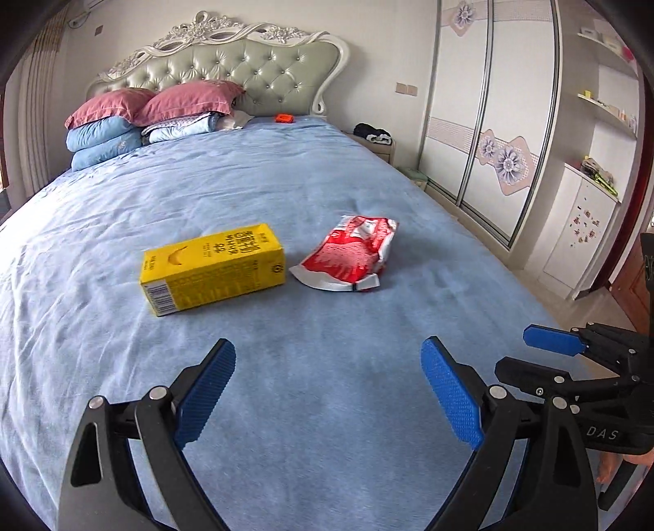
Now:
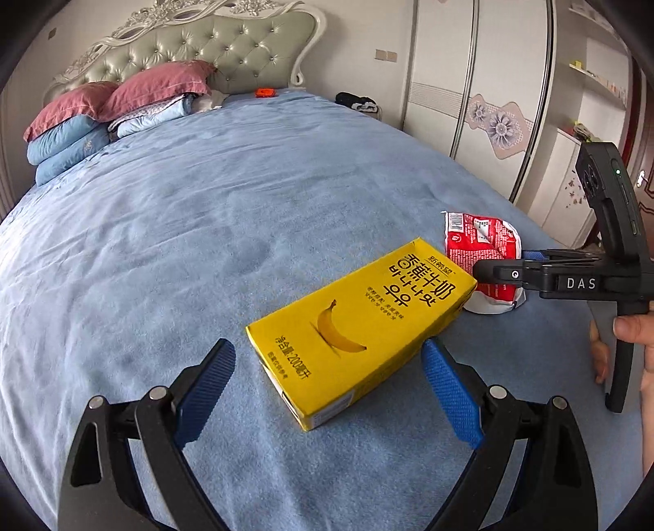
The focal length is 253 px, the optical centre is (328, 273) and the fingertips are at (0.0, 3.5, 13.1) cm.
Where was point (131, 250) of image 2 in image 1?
[128, 226]
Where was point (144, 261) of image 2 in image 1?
[133, 234]
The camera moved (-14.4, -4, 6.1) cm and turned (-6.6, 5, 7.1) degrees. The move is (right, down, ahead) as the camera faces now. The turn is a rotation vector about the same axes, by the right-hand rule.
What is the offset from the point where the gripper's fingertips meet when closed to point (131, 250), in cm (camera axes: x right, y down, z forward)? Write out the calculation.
In image 1: (128, 226)
Lens distortion: too large to triangulate
Depth by eye ≈ 20.3 cm
Right of the camera ≈ -20.5 cm
Down from the camera ≈ -2.4 cm
Offset = (right, down, depth) − fingertips = (-20.5, -2.4, 20.3) − (0.0, 3.5, 13.1) = (-20.5, -5.9, 7.2) cm
Would closing now pinch that exact spot? no
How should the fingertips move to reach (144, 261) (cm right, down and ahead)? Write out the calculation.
In image 1: (133, 234)
Lens distortion: too large to triangulate
Depth by eye ≈ 19.1 cm
Right of the camera ≈ -17.2 cm
Down from the camera ≈ -1.1 cm
Offset = (right, down, depth) − fingertips = (-17.2, -1.1, 19.1) − (0.0, 3.5, 13.1) = (-17.2, -4.6, 6.0) cm
Would closing now pinch that exact spot? no
